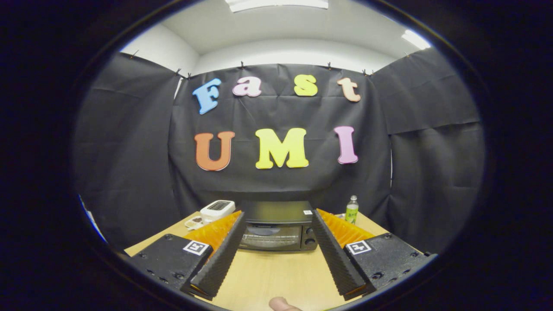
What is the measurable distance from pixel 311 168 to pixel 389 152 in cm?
72.5

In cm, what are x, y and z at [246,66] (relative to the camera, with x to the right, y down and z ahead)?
(-31.6, -97.9, 98.7)

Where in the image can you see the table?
[272, 276]

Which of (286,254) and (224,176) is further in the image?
(224,176)

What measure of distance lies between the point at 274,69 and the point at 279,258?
1472 millimetres

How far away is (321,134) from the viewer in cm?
96.0

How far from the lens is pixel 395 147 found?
84.2 centimetres

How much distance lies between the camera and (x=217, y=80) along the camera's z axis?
0.974 metres

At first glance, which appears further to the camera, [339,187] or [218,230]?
[339,187]

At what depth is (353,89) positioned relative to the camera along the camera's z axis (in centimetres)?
98.2

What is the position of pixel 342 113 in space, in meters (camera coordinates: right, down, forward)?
(0.491, -0.404, 0.967)

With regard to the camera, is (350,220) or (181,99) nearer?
(350,220)

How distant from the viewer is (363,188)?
2.964 ft

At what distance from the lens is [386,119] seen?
0.917 meters

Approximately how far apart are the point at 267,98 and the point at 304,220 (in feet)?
3.165

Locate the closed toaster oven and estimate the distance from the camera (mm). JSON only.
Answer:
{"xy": [276, 227], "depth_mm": 413}

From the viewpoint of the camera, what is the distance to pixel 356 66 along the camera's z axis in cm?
101.0

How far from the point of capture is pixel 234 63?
3.312 ft

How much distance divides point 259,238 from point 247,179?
522mm
